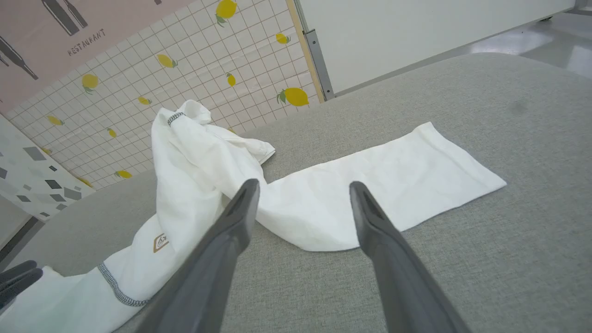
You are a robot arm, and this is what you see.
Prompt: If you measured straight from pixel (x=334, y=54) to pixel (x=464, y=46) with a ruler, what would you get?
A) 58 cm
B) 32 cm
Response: A) 58 cm

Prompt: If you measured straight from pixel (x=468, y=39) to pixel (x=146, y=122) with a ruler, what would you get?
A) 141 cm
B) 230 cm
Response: A) 141 cm

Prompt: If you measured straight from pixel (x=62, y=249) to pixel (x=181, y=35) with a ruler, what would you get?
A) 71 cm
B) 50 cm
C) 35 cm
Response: A) 71 cm

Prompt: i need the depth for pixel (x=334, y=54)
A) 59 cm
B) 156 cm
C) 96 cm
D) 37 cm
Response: C) 96 cm

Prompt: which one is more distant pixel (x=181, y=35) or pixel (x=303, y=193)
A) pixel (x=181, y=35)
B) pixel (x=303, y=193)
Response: A) pixel (x=181, y=35)

